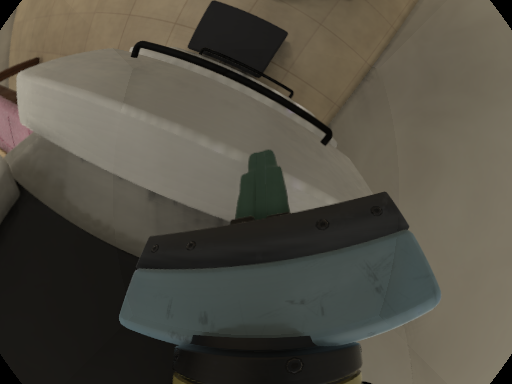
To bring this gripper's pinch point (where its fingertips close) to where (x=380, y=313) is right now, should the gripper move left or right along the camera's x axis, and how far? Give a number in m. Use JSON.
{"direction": "right", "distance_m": 0.024}

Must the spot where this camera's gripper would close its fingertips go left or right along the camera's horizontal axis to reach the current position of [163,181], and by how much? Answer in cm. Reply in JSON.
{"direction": "left", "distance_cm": 13.1}

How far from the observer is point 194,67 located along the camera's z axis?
0.472m

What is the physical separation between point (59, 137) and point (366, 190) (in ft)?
2.136

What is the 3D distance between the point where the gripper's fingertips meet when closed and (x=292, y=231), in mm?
99

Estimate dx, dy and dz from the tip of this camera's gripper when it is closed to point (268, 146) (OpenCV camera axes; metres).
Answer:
(0.012, -0.040, 0.106)

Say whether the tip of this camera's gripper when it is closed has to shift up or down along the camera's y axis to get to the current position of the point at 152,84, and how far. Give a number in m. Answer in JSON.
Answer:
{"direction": "up", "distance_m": 0.148}

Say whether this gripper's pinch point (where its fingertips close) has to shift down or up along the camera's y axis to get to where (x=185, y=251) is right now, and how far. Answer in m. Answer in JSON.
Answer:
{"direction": "down", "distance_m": 0.049}

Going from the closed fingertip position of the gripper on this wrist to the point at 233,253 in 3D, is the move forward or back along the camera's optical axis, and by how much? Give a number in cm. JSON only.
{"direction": "back", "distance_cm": 9.1}

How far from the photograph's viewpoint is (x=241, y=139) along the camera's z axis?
0.229 metres

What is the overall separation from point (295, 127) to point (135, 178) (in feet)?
1.230

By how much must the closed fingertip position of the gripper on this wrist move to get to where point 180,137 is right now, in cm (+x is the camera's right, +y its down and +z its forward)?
(-9.0, -3.5, 3.4)

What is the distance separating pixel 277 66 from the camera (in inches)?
33.28

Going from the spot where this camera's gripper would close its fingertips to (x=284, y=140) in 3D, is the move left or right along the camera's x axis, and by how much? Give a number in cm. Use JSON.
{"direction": "right", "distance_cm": 4.4}

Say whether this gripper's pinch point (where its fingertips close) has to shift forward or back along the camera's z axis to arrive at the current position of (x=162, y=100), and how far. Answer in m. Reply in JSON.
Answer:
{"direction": "forward", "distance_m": 0.052}

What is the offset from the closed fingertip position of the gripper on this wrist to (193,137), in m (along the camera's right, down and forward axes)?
(-0.075, -0.035, 0.037)

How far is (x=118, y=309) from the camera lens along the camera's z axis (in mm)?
116

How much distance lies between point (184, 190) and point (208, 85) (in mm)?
260

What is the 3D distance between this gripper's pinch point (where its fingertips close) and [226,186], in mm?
93

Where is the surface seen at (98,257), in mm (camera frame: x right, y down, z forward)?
(-170, 71, 136)
